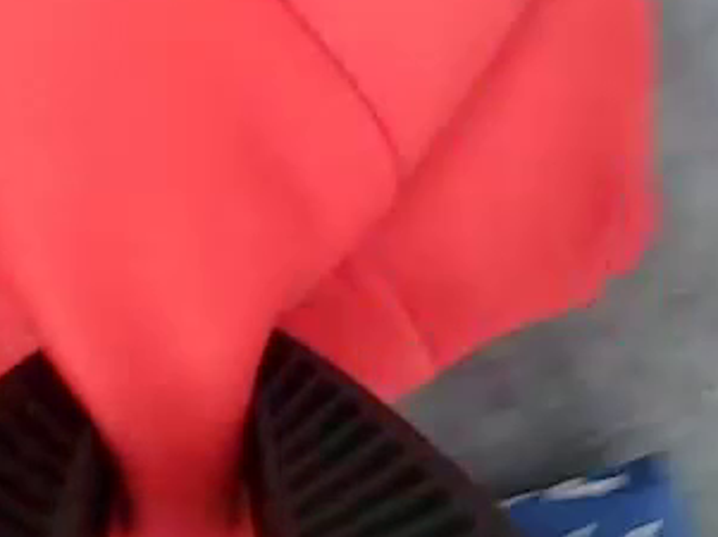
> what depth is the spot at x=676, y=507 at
25.1 centimetres
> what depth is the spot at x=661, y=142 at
23.9 centimetres
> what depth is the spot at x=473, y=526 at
9.7 centimetres
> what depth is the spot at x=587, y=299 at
25.0 centimetres
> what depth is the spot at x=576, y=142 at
21.6 centimetres
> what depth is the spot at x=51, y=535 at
9.4 centimetres
